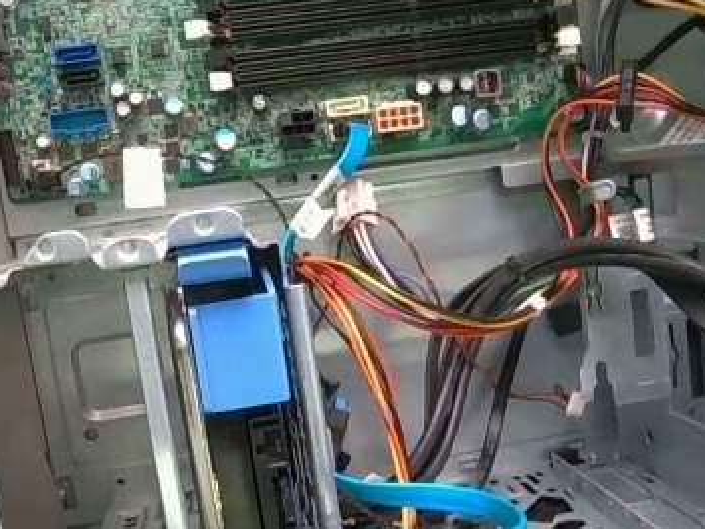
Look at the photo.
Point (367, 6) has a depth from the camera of 12.9 in.
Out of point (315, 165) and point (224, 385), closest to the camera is point (224, 385).
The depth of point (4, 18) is 12.1 in.
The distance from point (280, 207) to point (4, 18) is 5.3 in.
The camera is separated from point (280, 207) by 13.4 in.
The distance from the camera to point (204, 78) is 12.7 in.
